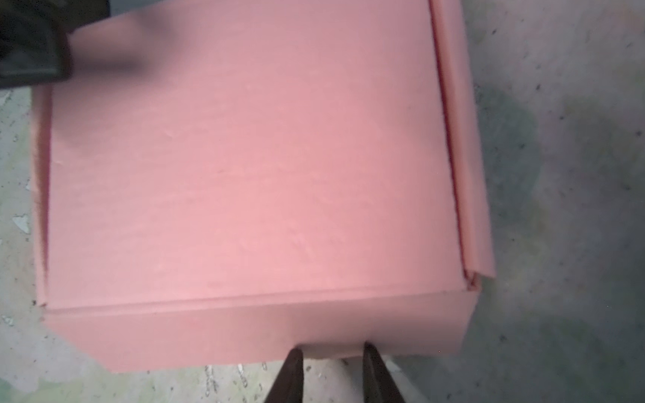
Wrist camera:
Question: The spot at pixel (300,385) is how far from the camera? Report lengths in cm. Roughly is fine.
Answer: 8 cm

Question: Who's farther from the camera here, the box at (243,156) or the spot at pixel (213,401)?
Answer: the spot at pixel (213,401)

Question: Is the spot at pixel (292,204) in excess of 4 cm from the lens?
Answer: yes

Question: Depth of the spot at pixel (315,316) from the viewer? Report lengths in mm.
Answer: 77 mm

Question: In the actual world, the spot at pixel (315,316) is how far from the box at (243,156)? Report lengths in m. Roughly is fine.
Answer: 0.05 m

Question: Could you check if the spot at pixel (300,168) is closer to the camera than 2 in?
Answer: no

